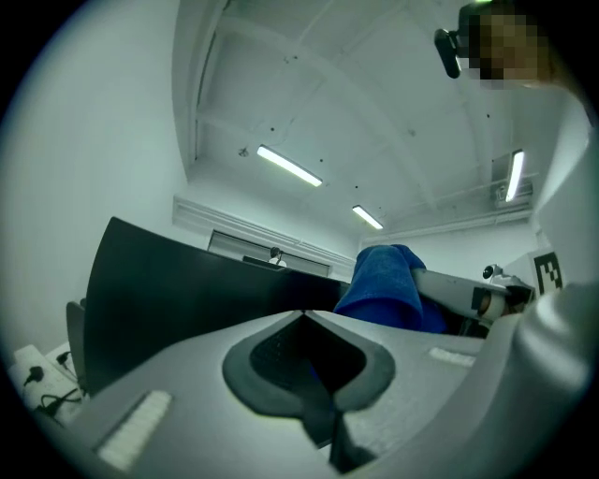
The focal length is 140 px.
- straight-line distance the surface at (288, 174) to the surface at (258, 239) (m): 1.62
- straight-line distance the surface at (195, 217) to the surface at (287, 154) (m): 2.31
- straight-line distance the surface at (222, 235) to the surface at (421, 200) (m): 4.72
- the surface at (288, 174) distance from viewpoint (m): 3.00
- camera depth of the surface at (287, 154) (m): 2.55
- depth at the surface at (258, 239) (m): 3.13
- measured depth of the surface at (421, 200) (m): 2.72
